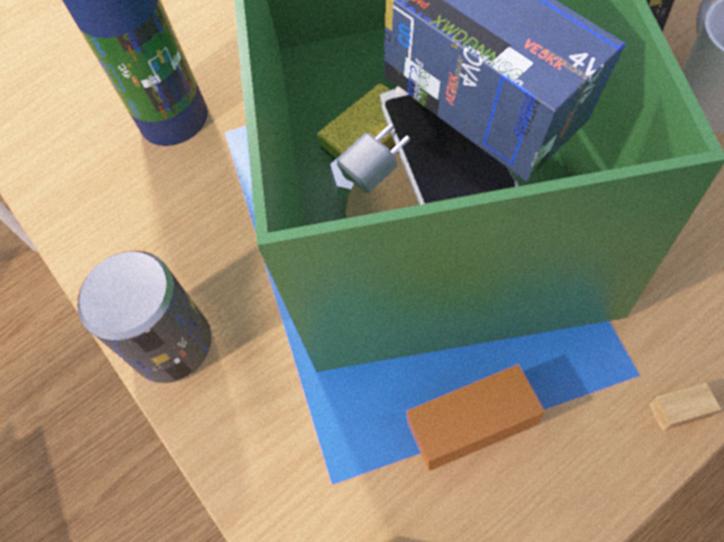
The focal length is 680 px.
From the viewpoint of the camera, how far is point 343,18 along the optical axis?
2.366ft

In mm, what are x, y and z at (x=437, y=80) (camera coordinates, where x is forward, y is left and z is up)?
(461, -51, 128)

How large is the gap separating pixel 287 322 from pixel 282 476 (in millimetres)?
130

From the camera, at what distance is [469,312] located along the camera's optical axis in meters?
0.51

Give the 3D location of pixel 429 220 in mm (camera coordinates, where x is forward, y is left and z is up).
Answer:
(385, -38, 28)

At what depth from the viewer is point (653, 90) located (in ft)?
1.42

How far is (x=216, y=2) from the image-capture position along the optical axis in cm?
79.3

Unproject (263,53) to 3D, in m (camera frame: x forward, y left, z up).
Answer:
(0.551, 0.080, 0.177)

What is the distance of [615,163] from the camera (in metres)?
0.52

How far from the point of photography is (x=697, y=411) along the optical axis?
0.51 metres

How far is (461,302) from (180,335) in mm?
218

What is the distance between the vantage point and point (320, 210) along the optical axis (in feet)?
2.11

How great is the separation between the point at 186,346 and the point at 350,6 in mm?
396

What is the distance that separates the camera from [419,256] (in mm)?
421

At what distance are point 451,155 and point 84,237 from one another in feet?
1.23

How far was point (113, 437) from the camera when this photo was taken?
148.0cm
